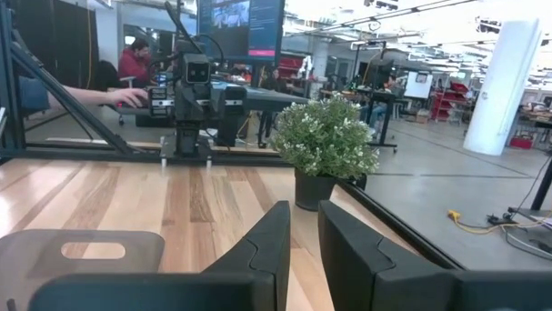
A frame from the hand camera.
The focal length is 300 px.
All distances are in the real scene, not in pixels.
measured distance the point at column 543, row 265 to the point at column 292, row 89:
397.3cm.
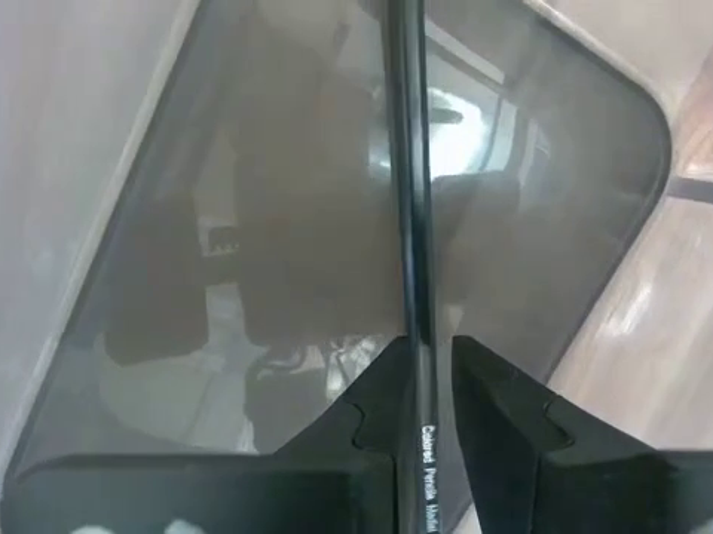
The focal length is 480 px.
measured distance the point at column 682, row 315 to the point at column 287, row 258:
11.9cm.
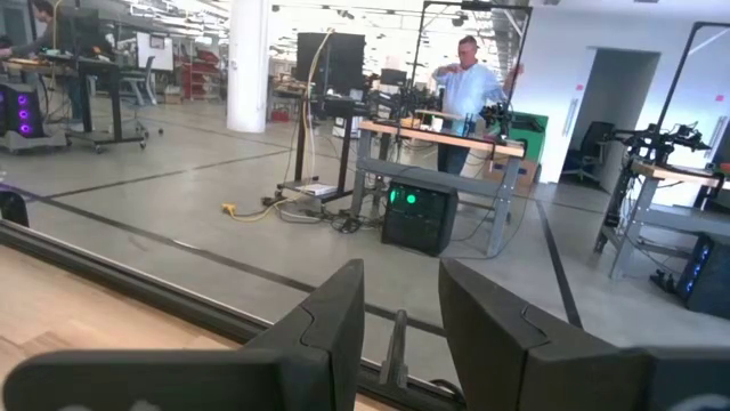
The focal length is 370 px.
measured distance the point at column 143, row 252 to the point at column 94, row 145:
279.8cm.
